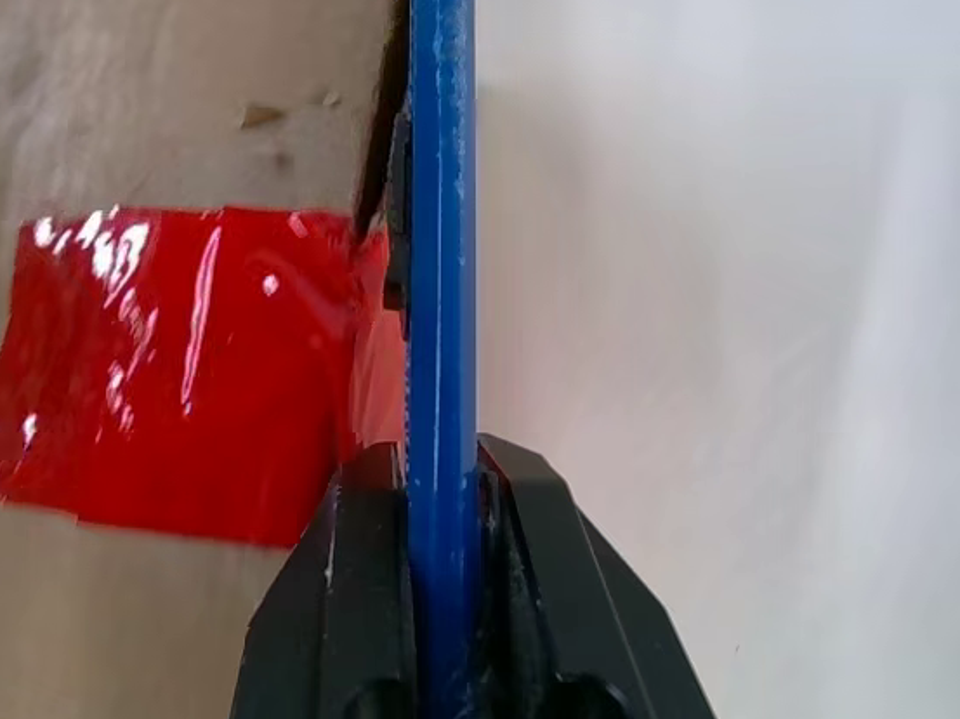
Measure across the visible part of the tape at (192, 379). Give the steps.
Physical size ≈ 5.4 cm
Opposite edges: (172, 533), (215, 209)
Size in the image = sqrt((215 - 172)^2 + (533 - 209)^2) = 327 px
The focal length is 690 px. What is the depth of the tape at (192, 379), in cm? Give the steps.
Distance from the camera = focal length * physical size / size in the image = 690 * 5.4 / 327 = 11.4 cm
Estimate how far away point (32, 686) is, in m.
0.127
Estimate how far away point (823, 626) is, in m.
0.144
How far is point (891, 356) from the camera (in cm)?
14.6
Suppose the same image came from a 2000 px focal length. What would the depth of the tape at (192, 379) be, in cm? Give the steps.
Distance from the camera = focal length * physical size / size in the image = 2000 * 5.4 / 327 = 33.0 cm
